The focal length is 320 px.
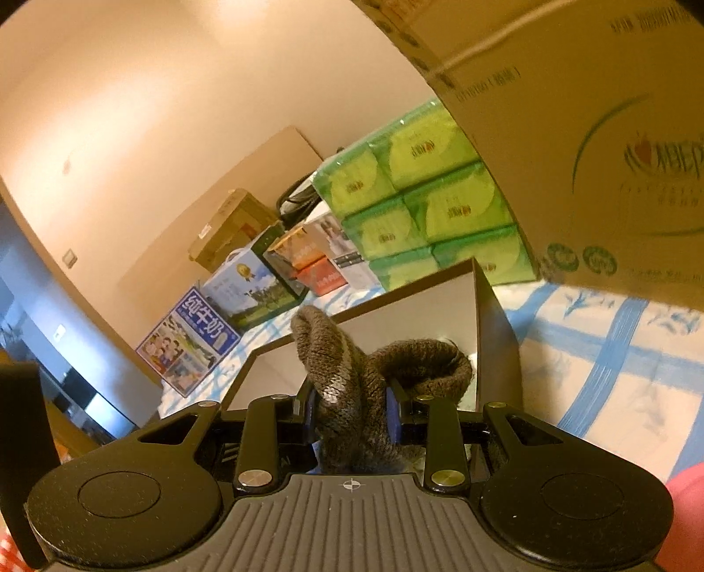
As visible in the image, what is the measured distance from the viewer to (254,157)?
160.4 centimetres

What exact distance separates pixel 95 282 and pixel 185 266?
1.896 ft

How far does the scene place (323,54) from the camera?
1026mm

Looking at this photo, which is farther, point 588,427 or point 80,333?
point 80,333

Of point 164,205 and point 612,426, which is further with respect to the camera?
point 164,205

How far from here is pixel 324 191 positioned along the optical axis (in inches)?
18.93

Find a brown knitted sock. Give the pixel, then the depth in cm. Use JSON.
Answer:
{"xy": [348, 387], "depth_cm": 11.8}

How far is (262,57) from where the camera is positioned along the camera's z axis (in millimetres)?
1264

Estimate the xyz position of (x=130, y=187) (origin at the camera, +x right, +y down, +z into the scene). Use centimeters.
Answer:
(-118.9, -62.8, 139.7)

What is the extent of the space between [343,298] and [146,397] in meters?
2.802

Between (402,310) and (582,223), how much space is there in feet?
0.661

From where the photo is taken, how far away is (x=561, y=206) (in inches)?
9.77

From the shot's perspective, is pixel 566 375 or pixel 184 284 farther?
pixel 184 284

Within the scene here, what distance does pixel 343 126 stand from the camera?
134.6 cm

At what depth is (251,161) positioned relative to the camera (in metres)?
1.602

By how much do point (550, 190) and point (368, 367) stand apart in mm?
247

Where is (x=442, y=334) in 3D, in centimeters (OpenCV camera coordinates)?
(9.7, 3.2, 34.2)

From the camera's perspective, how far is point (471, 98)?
233 millimetres
